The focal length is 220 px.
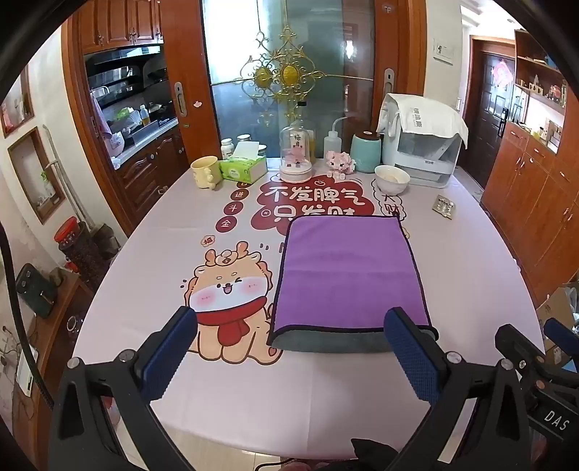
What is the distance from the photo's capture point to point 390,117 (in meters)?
0.584

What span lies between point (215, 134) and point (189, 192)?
29.1cm

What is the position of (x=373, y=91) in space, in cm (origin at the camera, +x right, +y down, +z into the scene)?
(30.7, -55.2, 61.5)

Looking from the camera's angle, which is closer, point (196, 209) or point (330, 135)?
point (196, 209)

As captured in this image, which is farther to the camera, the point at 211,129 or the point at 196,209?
the point at 211,129

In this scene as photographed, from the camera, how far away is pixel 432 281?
40.2 cm

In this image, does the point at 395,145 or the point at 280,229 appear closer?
the point at 280,229

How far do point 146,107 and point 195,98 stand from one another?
4.813 feet

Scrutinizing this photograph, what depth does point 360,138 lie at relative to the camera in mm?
652

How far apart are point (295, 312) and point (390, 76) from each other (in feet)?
2.671

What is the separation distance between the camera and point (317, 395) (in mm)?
279

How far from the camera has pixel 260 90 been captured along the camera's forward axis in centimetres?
68.7

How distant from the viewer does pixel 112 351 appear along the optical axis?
0.312 m

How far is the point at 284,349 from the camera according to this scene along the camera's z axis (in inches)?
13.05

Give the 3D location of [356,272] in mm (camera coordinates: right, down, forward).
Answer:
(138, 54, 431)

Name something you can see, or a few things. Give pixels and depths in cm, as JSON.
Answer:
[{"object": "purple towel", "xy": [347, 272], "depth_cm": 43.4}, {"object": "pale printed cloth", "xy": [145, 290], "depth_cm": 42.2}, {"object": "yellow mug", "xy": [206, 173], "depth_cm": 63.8}]

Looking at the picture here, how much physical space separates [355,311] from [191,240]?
416 millimetres

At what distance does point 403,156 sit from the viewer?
0.594 metres
